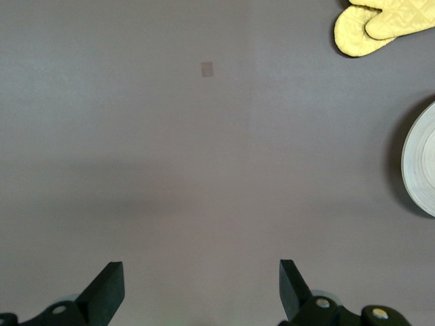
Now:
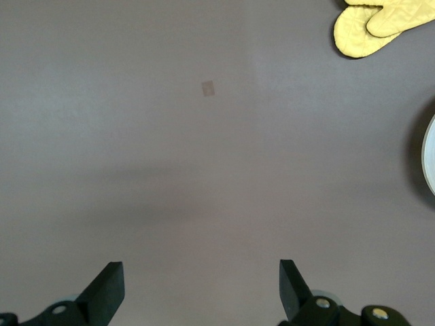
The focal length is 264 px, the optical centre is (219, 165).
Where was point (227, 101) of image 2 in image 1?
[225, 84]
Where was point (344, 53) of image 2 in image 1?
[342, 51]
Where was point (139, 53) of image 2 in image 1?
[140, 24]
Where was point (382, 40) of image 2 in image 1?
[378, 42]
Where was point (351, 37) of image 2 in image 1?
[349, 36]
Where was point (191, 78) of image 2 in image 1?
[191, 57]
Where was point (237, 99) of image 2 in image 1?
[235, 83]
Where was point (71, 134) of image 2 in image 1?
[60, 100]
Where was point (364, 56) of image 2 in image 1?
[360, 56]
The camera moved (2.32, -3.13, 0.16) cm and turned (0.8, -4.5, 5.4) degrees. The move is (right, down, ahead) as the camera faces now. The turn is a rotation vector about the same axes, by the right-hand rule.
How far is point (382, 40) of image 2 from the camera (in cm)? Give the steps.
Same point in image 1: (378, 42)
Lens distortion: small
Without the rotation = (378, 42) rotated by (-0.8, 4.5, -5.4) degrees = (393, 24)
Disparity in y = 24 − 40 = -16 px
Pixels from centre = 24 − 165 = -141 px
Depth = (focal length × move down − pixels from centre × move ahead) / disparity = (264 × (-3.13) − (-141) × 0.16) / (-16) = (-826.32 − (-22.56)) / (-16) = -803.76 / (-16) = 50.2 cm
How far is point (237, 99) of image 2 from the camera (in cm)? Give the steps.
Same point in image 1: (235, 83)
Lens distortion: small
Without the rotation = (235, 83) rotated by (-0.8, 4.5, -5.4) degrees = (248, 84)
Disparity in y = 84 − 99 = -15 px
Pixels from centre = 84 − 165 = -81 px
Depth = (focal length × move down − pixels from centre × move ahead) / disparity = (264 × (-3.13) − (-81) × 0.16) / (-15) = (-826.32 − (-12.96)) / (-15) = -813.36 / (-15) = 54.2 cm
